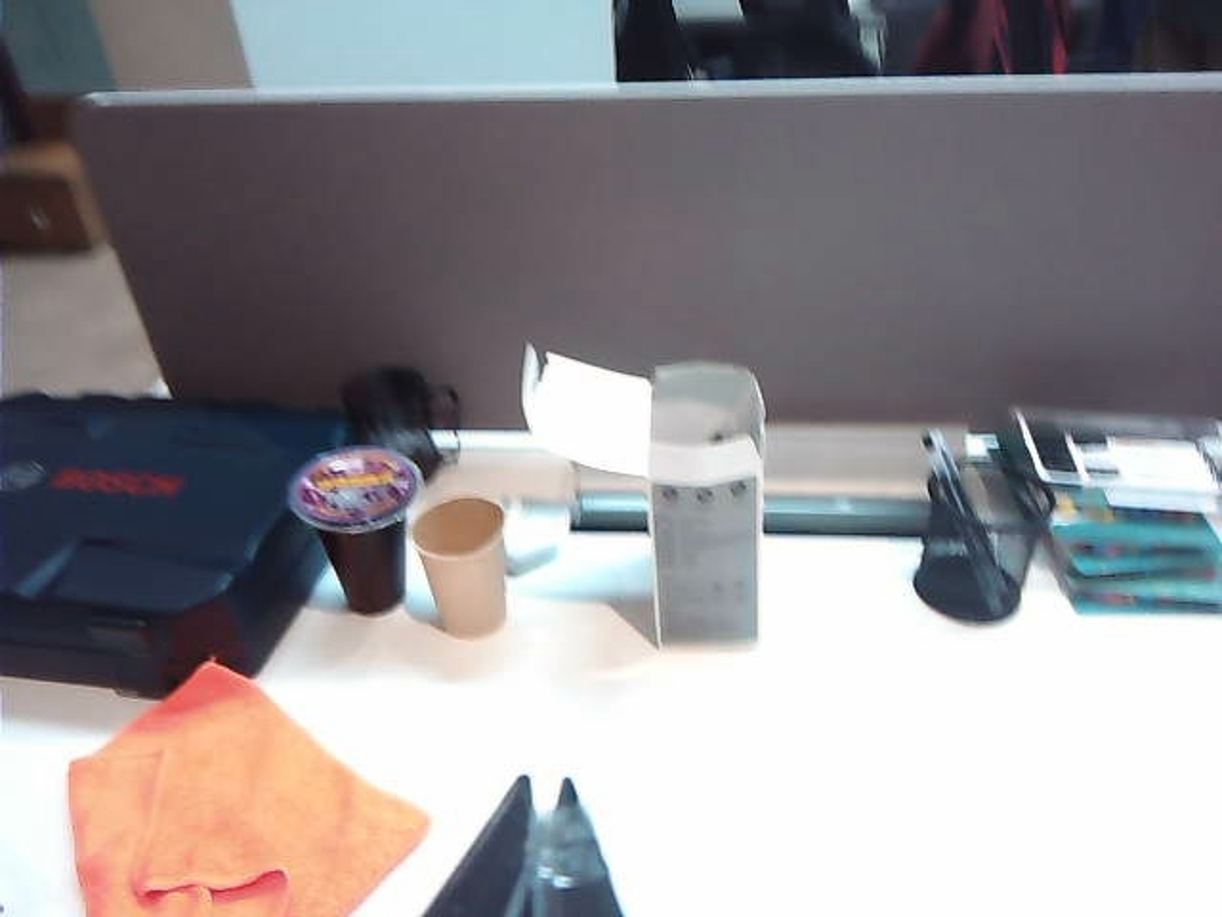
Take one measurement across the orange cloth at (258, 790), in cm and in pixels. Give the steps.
Physical span: about 21.3 cm
Endpoints: (67, 790), (386, 790)
Apparent span = 386 - 67 = 319 px
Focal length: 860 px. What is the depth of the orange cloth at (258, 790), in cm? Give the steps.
Depth = focal length * physical span / apparent span = 860 * 21.3 / 319 = 57.4 cm
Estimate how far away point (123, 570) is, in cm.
63.1
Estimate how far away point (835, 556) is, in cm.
75.3
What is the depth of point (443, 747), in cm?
60.2
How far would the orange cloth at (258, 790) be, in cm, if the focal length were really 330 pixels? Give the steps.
Depth = focal length * physical span / apparent span = 330 * 21.3 / 319 = 22.0 cm
